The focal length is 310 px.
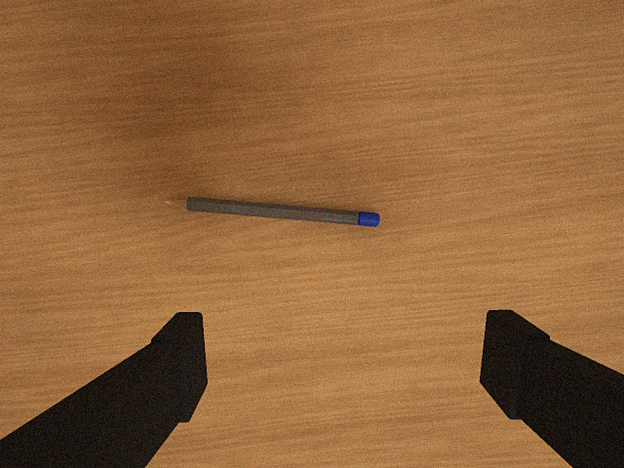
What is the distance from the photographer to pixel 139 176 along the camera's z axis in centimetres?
16.7

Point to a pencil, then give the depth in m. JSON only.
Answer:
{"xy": [277, 211], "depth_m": 0.163}

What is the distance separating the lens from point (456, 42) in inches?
6.06

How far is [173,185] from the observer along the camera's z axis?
6.61 inches

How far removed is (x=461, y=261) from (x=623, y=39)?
13.2cm

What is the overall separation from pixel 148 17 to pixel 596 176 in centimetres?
24.3

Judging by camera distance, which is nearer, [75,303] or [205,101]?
[205,101]

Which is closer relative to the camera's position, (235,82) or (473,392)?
(235,82)

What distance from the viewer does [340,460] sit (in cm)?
20.2

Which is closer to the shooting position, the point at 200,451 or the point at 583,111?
the point at 583,111

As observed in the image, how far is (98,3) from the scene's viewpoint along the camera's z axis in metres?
0.15

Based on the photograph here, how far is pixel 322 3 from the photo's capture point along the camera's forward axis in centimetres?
15.1

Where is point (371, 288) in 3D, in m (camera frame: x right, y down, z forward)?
(0.034, 0.031, 0.179)

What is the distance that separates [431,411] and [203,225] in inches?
7.03

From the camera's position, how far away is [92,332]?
18.5 cm

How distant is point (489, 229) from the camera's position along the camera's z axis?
0.17 m

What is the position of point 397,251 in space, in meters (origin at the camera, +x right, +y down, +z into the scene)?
(0.048, 0.010, 0.175)

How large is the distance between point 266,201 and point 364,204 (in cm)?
5.3
